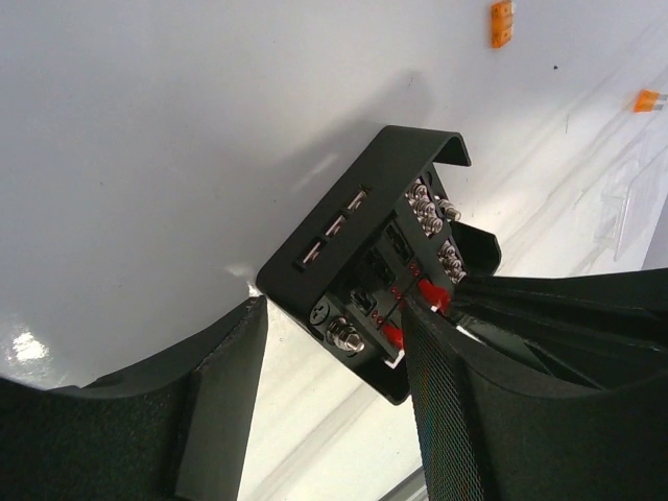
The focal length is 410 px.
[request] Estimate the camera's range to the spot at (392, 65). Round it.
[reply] Approx. 17 cm.
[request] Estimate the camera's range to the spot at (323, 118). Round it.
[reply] Approx. 15 cm.
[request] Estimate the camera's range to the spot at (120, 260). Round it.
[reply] Approx. 12 cm.
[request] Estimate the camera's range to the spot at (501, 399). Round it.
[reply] Approx. 6 cm.
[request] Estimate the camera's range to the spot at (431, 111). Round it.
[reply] Approx. 19 cm.
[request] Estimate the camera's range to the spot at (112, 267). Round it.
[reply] Approx. 12 cm.
